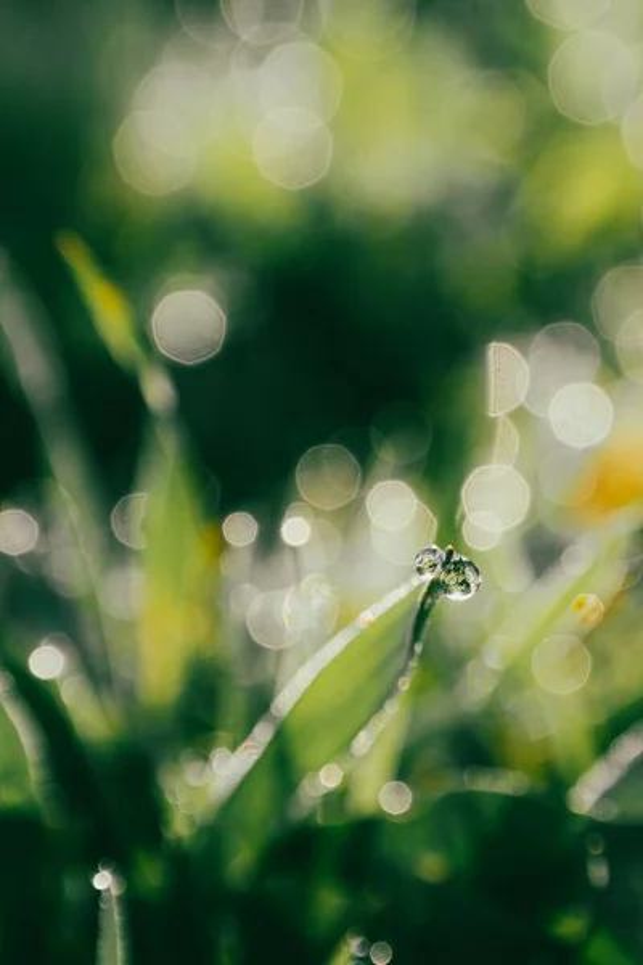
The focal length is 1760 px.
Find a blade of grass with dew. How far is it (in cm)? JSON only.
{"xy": [312, 722], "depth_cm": 11.4}
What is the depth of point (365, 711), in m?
0.11
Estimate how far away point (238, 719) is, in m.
0.13
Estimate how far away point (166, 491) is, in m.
0.13
